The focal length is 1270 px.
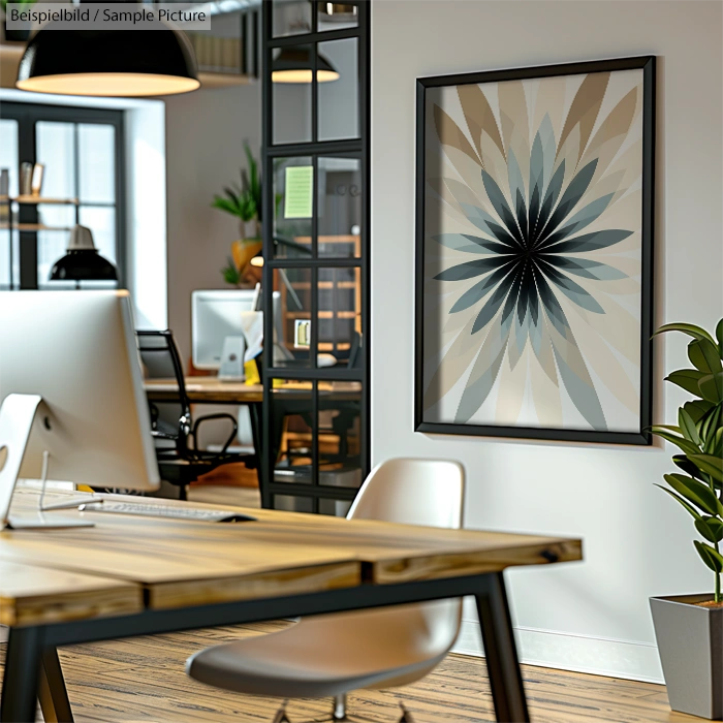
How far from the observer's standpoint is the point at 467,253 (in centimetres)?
446

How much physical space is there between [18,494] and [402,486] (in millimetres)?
916

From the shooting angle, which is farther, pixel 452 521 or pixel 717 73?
pixel 717 73

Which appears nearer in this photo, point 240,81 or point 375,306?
point 375,306

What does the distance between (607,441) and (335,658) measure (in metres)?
1.71

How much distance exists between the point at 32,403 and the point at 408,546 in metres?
0.78

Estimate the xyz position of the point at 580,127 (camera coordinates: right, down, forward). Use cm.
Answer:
(73, -77, 421)

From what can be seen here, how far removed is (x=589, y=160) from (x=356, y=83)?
1.02 meters

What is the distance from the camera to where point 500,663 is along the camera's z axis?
7.74ft

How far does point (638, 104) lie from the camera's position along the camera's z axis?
4.09 metres

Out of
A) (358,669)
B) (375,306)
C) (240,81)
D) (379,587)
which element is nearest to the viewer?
(379,587)

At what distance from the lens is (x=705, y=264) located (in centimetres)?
395

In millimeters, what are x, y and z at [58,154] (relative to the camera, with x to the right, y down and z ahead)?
(-2226, -1521, 9344)

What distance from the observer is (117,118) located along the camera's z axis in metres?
9.65

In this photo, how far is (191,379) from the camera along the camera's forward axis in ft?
24.4

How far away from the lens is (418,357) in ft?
14.9

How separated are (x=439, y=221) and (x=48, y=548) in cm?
259

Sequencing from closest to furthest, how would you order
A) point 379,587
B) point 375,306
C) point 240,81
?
point 379,587, point 375,306, point 240,81

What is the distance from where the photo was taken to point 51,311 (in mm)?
2430

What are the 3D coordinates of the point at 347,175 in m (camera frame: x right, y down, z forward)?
(-0.05, -0.71, 4.84)

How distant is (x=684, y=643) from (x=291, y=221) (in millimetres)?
2248

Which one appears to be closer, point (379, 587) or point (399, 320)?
point (379, 587)

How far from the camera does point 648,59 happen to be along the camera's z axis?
404cm
